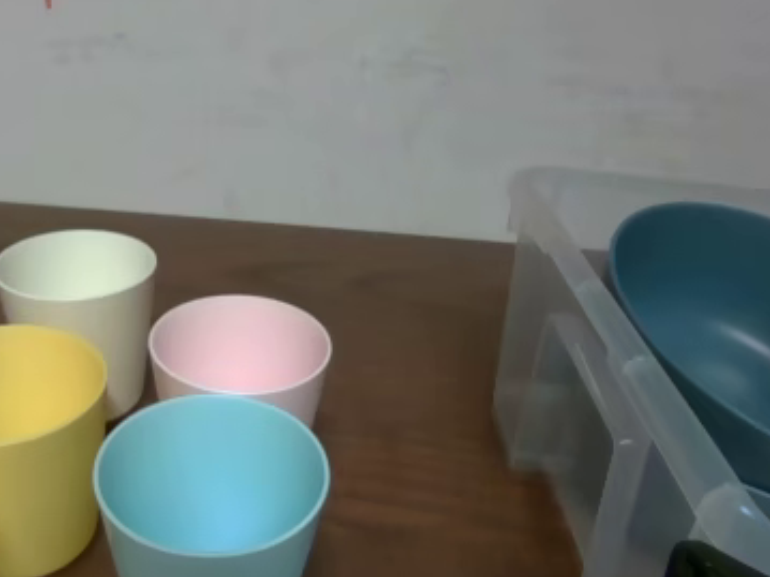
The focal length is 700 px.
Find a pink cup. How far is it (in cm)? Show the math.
Pixel: (234, 344)
Edge pixels: (151, 337), (324, 367)
Apparent span = √((324 − 151)² + (367 − 337)²) = 176 px
Actual span ≈ 8.5 cm
Distance = focal length × actual span / apparent span = 700 × 8.5 / 176 = 33.8 cm
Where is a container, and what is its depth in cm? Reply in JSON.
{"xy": [612, 460], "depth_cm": 23.4}
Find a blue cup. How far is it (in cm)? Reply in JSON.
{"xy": [211, 466], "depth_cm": 27.9}
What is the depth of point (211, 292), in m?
0.50
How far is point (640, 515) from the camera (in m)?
0.23
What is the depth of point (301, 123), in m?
0.56
